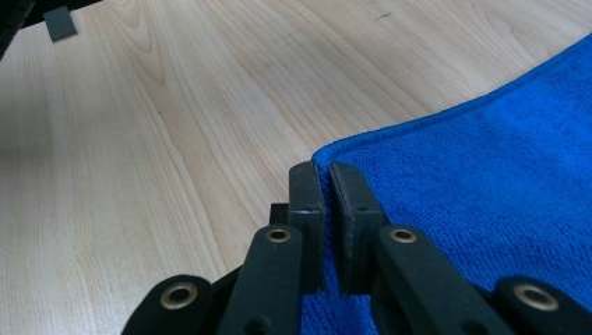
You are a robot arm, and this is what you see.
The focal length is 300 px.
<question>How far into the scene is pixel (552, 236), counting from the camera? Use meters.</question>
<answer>0.123</answer>
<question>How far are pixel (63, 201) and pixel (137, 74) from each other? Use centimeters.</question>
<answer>10.3</answer>
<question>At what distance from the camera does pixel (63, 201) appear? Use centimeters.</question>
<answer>17.3</answer>
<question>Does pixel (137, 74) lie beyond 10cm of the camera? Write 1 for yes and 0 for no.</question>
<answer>1</answer>
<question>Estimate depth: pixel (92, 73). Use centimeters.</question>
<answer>22.8</answer>
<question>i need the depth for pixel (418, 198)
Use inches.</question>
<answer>5.9</answer>
